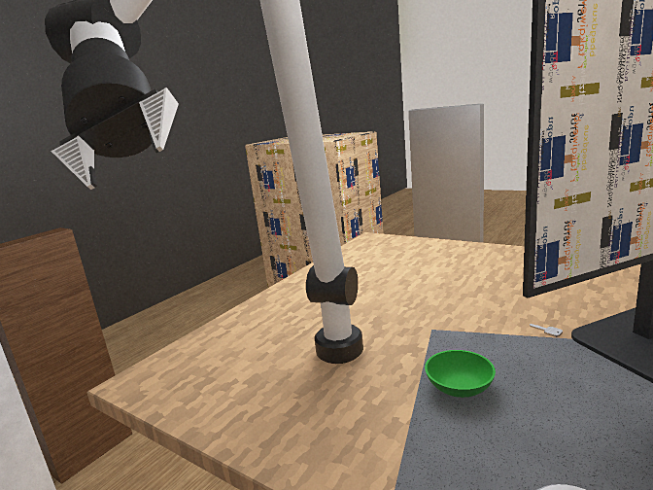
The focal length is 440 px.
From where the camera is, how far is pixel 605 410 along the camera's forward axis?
54.1 cm

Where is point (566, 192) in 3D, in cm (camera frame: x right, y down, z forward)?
(28.3, -6.1, 51.0)

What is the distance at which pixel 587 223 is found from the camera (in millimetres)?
534

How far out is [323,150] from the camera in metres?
0.60

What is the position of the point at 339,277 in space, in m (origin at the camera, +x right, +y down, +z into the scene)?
(0.021, 0.050, 0.671)

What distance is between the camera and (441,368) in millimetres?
643

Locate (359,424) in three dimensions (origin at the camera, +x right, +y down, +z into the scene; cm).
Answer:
(4.3, 23.3, 57.0)

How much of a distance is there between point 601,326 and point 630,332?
0.127 feet

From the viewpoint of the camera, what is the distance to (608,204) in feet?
1.77

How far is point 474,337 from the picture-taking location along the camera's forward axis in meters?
0.73

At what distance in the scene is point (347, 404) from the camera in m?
0.61

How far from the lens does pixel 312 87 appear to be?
1.854ft

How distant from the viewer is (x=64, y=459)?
1.45 m
